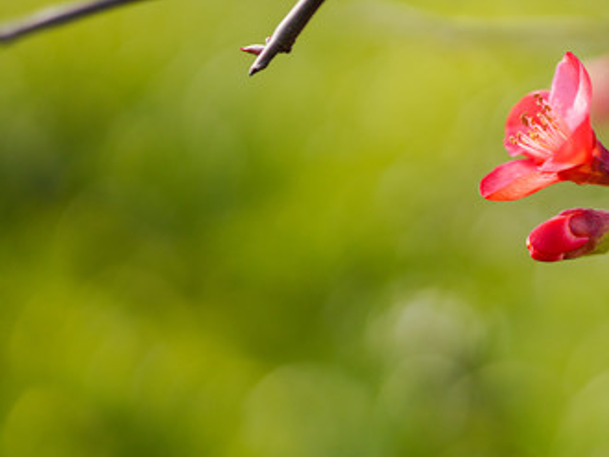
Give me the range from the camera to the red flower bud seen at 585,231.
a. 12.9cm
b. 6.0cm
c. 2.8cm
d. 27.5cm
d
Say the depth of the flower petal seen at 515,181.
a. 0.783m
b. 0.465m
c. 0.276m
c
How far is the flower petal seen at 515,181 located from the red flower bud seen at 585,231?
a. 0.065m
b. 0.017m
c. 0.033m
b
